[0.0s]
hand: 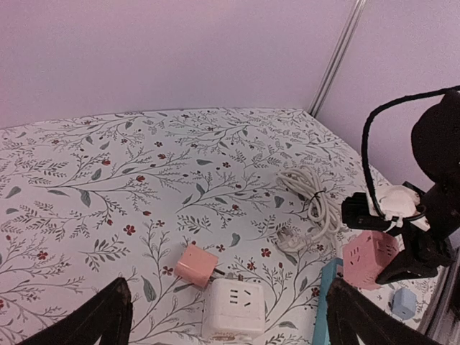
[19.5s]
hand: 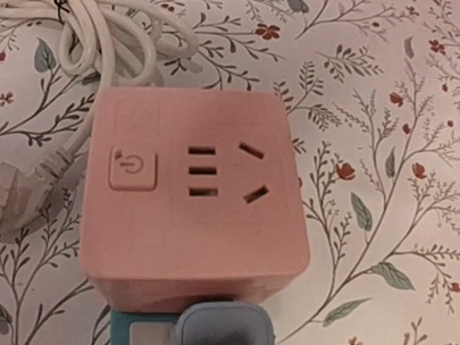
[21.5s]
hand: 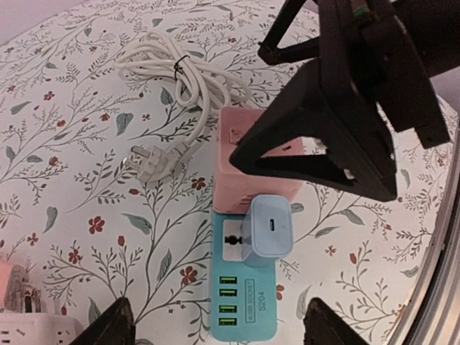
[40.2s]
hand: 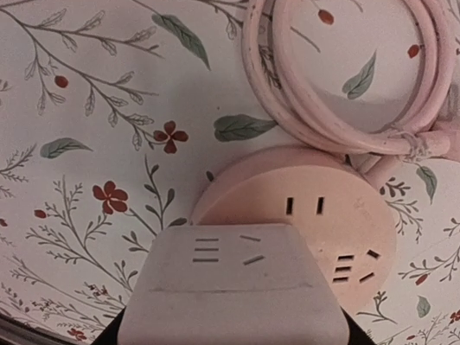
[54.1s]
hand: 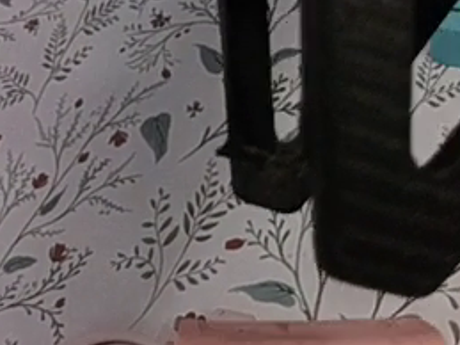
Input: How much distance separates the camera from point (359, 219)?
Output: 2.5 in
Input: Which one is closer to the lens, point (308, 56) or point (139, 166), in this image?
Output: Point (308, 56)
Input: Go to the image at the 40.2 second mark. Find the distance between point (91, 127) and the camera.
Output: 5.2 in
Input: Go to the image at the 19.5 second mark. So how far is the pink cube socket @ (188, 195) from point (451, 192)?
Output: 8.1 in
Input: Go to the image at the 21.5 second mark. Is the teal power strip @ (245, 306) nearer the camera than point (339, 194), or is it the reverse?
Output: The teal power strip @ (245, 306)
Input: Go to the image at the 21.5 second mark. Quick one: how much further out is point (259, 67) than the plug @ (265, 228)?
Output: 7.8 in
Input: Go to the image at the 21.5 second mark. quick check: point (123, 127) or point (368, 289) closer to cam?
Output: Point (368, 289)
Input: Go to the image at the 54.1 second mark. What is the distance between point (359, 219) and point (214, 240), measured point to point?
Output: 9.8 in
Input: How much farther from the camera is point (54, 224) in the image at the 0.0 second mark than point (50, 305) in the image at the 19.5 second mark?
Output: 4.5 in
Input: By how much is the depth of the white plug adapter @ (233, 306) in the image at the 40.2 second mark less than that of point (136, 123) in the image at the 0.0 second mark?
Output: 17.6 in
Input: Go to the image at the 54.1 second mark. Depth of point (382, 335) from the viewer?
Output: 3.5 in
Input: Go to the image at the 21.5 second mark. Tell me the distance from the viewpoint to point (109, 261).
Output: 8.6 in
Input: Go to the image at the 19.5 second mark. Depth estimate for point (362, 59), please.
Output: 10.6 in
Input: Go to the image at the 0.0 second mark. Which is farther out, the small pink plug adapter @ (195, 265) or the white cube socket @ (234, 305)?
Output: The small pink plug adapter
